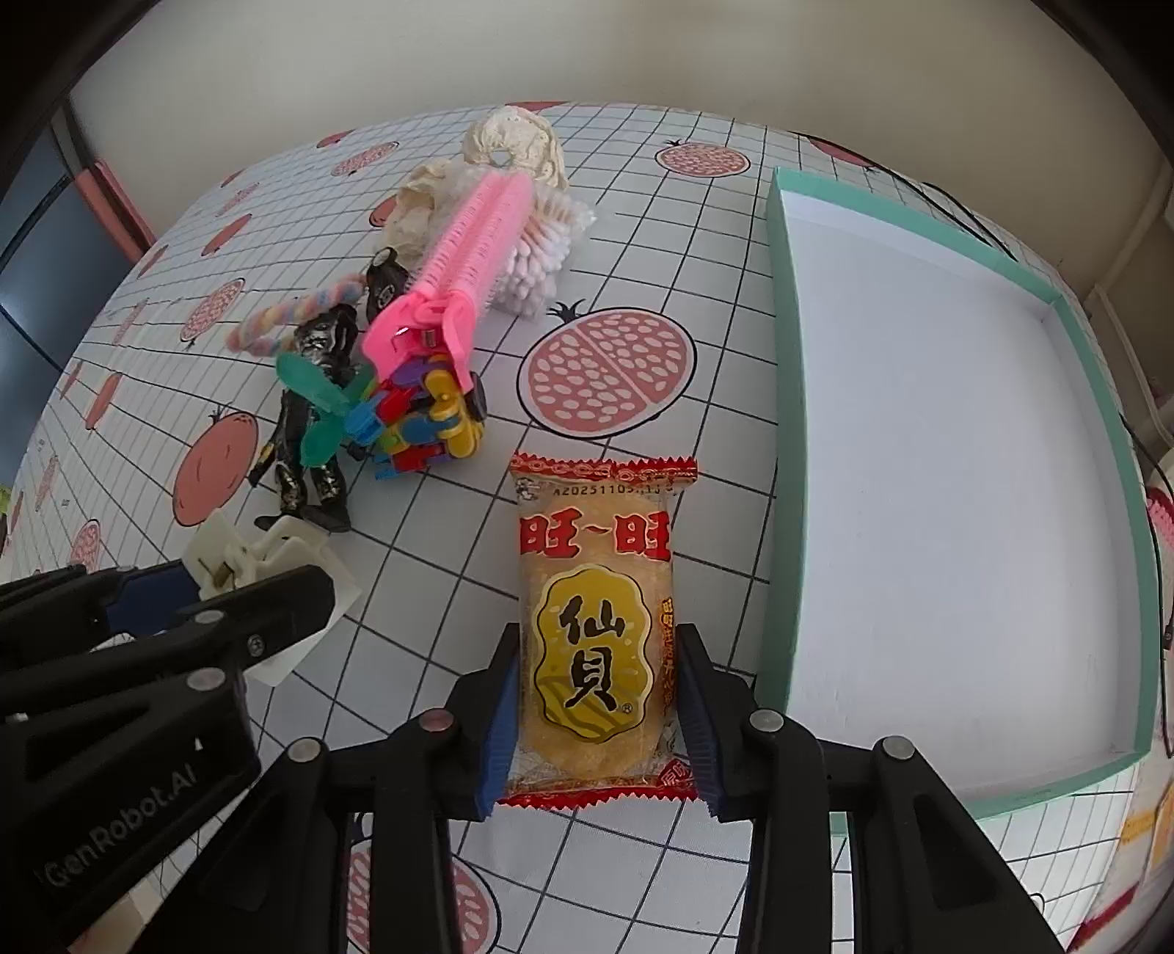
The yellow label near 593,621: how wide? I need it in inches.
0.9 in
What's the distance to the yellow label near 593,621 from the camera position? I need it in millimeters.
103 mm
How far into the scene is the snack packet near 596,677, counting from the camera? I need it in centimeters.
9.8 cm
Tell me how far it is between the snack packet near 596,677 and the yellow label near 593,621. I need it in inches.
0.5 in
